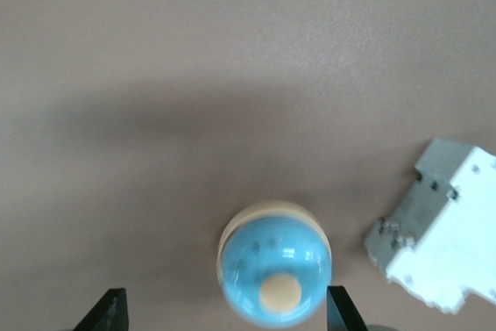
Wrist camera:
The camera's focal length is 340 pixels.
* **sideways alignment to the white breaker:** Right by 110mm.
